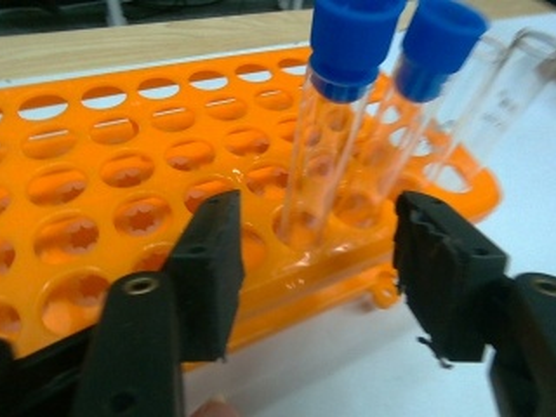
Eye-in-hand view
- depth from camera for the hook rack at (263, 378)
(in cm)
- I'd need a view that shows the hook rack, and this one doesn't.
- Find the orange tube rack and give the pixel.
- (47, 226)
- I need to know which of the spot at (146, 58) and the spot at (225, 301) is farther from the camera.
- The spot at (146, 58) is farther.
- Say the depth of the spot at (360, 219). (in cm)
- Depth: 12.7 cm.
